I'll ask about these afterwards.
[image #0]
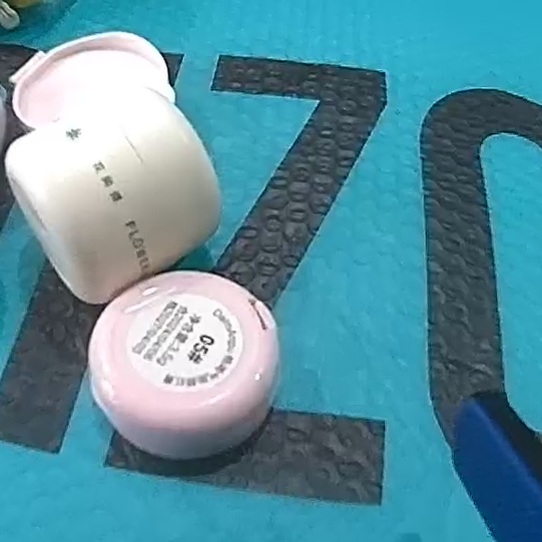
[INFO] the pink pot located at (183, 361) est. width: 5 cm
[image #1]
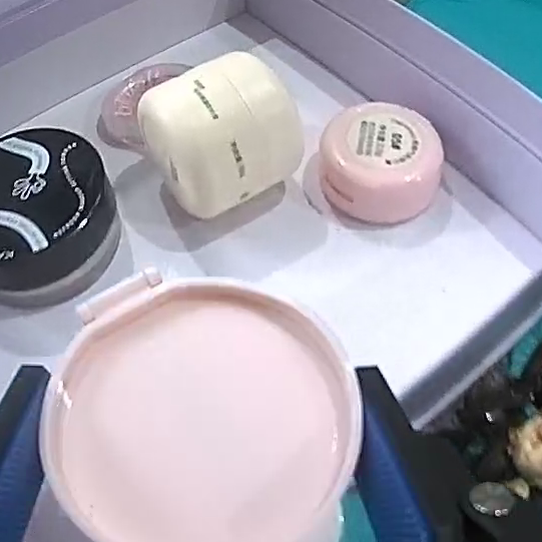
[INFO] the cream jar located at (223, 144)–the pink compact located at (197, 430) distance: 13 cm
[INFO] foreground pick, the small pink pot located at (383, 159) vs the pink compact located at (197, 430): the pink compact
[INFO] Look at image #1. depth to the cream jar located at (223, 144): 22 cm
